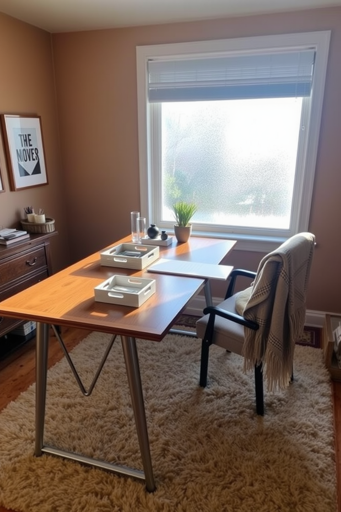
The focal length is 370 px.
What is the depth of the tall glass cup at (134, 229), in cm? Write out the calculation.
Edges: (135, 211), (135, 242)
True size: about 21.3 cm
Size in the image = 242 - 211 = 31 px
Depth = focal length * true size / size in the image = 370 * 21.3 / 31 = 254.2 cm
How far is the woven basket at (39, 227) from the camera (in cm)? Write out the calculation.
Edges: (21, 227), (54, 225)
True size: about 24.6 cm
Size in the image = sqrt((54 - 21)^2 + (227 - 225)^2) = 33 px
Depth = focal length * true size / size in the image = 370 * 24.6 / 33 = 275.8 cm
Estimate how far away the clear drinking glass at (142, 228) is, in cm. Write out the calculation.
Edges: (140, 217), (141, 243)
True size: about 17.6 cm
Size in the image = sqrt((141 - 140)^2 + (243 - 217)^2) = 26 px
Depth = focal length * true size / size in the image = 370 * 17.6 / 26 = 250.5 cm
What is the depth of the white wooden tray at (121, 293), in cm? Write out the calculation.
Edges: (96, 286), (153, 295)
True size: about 25.3 cm
Size in the image = sqrt((153 - 96)^2 + (295 - 286)^2) = 58 px
Depth = focal length * true size / size in the image = 370 * 25.3 / 58 = 161.4 cm
